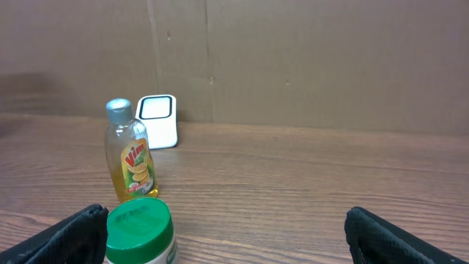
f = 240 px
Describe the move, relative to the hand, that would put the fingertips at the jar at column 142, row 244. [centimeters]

8 left, 11 down and 8 forward

